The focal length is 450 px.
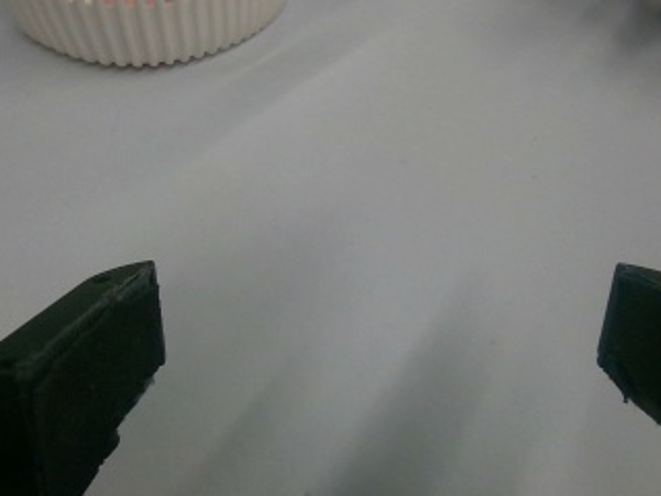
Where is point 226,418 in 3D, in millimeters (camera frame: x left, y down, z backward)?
(30, 49, -128)

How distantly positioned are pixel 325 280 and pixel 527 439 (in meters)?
0.081

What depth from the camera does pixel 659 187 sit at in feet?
0.686

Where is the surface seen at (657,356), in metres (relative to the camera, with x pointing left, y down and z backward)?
(-0.056, 0.019, -0.075)

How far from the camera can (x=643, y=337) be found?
0.254ft

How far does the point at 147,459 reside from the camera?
0.120m

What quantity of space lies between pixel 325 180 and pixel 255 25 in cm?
10.7

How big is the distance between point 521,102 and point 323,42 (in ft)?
0.374

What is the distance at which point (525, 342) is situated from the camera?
0.502ft

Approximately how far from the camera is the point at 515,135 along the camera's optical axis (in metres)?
0.221

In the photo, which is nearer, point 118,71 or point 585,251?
point 585,251

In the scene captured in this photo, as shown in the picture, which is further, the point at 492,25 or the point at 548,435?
the point at 492,25

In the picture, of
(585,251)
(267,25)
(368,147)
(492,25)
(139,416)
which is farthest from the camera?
(492,25)

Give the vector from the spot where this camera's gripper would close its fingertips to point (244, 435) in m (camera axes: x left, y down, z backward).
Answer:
(0.036, 0.045, -0.013)

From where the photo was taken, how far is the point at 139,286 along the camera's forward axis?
0.255ft

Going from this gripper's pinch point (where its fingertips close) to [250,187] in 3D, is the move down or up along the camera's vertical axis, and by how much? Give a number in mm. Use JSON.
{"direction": "up", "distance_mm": 32}

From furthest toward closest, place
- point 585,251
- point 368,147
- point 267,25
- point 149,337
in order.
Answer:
point 267,25 → point 368,147 → point 585,251 → point 149,337

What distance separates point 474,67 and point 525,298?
152 millimetres

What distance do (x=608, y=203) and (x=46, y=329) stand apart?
21.6 centimetres

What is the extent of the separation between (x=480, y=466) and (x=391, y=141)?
13.8cm

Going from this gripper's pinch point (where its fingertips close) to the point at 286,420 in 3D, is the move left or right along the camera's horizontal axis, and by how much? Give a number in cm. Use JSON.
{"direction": "left", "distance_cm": 2.5}

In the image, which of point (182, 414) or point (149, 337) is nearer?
point (149, 337)

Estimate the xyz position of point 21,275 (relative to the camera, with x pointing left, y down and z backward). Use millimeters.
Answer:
(101, 9, -149)

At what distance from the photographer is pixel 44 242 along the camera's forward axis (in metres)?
0.157

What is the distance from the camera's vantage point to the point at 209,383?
134 millimetres

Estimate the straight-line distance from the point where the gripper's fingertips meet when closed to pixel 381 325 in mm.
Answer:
42

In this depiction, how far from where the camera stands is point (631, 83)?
0.262 m
